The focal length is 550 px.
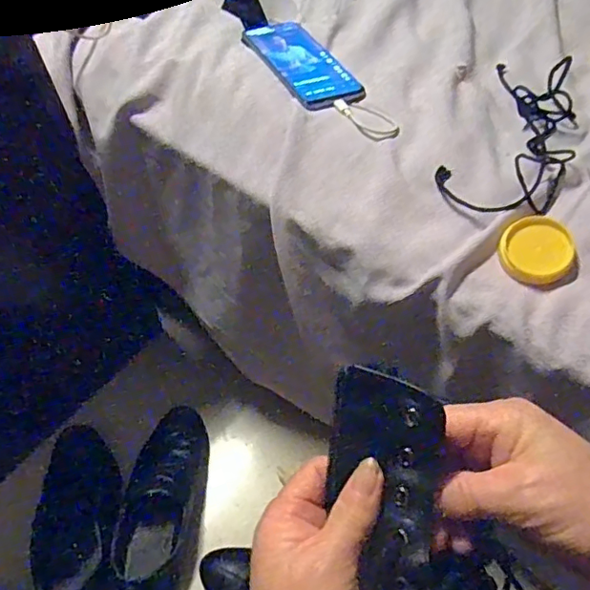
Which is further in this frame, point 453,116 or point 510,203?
point 453,116

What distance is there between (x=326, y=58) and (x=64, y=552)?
2.297 ft

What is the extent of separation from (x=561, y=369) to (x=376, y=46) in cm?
40.5

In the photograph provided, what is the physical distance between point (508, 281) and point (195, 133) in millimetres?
334

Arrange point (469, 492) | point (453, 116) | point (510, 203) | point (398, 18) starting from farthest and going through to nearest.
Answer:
point (398, 18) → point (453, 116) → point (510, 203) → point (469, 492)

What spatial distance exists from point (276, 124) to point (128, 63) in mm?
199

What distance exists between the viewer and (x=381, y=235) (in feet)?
1.576

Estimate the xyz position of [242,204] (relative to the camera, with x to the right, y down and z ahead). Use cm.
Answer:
(-5.3, -9.0, 54.3)

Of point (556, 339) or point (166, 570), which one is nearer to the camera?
point (556, 339)

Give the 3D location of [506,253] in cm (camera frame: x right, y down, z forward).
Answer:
(17.4, -3.4, 44.9)

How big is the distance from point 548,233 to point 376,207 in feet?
0.471

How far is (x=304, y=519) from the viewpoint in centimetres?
27.5

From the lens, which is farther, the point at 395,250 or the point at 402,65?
the point at 402,65

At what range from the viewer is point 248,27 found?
0.636 meters

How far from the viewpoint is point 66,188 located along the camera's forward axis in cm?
84.7

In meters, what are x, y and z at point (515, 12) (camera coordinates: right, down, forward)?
(0.259, -0.332, 0.643)

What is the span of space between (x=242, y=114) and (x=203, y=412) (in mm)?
506

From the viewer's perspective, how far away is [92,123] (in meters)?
0.619

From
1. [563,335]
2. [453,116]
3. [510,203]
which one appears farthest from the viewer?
[453,116]

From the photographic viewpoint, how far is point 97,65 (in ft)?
2.003

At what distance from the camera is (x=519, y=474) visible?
0.250 metres

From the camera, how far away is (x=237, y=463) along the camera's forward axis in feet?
2.821

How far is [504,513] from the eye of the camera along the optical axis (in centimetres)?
24.9
